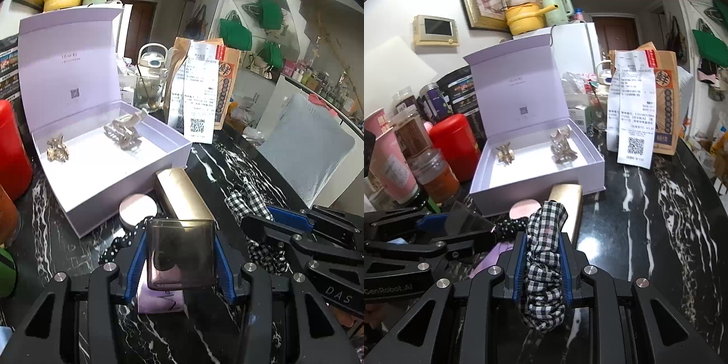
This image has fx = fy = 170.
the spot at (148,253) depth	9.4 centimetres
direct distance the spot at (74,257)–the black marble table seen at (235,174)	32.4 centimetres
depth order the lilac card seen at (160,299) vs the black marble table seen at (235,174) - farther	The black marble table
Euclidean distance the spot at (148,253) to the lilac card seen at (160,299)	9.9 centimetres
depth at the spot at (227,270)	7.7 centimetres
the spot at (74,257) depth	17.0 centimetres
